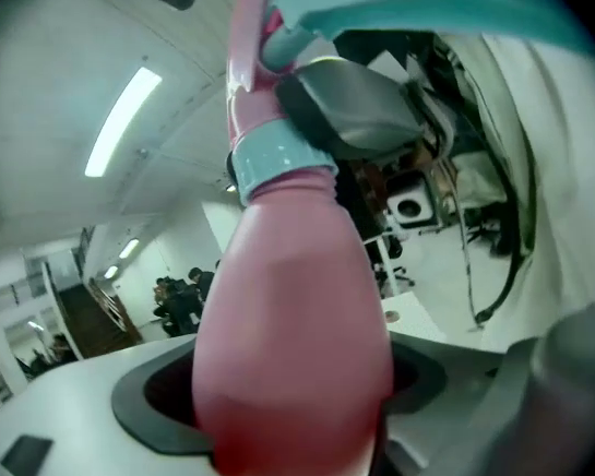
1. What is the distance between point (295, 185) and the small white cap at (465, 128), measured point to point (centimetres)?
This image doesn't seem to have a small white cap in it.
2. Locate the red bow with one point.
No red bow in view, so I can't say.
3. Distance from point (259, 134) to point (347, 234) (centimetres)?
It comes to 5.6 centimeters.
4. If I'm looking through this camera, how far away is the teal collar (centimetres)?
It's about 6.3 centimeters away.
